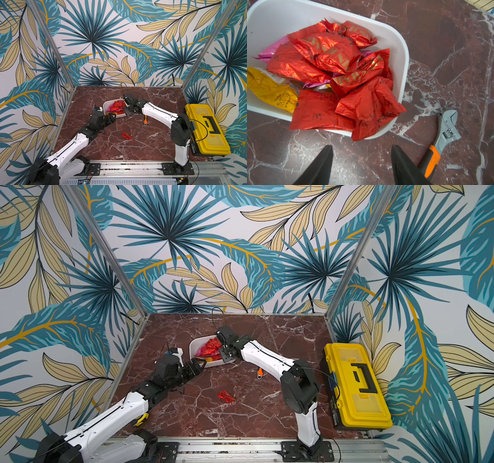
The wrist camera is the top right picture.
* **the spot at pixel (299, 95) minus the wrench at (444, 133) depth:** -8.6 cm
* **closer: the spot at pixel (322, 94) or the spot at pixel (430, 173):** The spot at pixel (322, 94)
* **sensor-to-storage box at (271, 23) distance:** 15.7 cm
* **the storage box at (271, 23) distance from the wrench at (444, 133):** 36.6 cm
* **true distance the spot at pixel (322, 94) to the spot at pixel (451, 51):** 29.1 cm
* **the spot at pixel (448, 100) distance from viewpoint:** 24.4 cm
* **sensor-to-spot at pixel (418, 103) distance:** 23.2 cm
